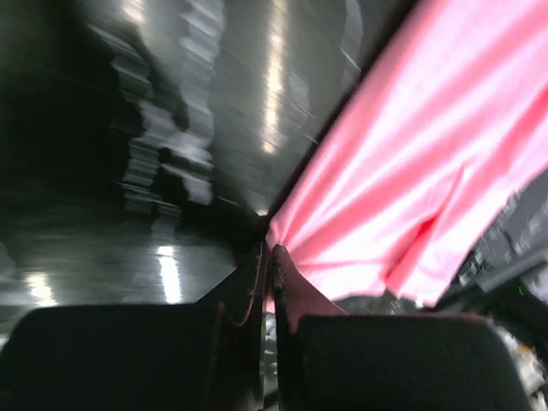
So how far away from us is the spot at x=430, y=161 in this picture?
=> 17.2 cm.
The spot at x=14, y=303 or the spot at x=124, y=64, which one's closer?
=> The spot at x=124, y=64.
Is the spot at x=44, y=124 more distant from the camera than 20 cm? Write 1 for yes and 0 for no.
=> 0
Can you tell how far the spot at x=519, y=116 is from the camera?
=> 19.3 cm.
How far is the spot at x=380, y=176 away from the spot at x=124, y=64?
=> 11.9 cm.
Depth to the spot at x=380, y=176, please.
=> 16.1 cm.
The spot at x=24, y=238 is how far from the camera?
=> 9.6 cm.
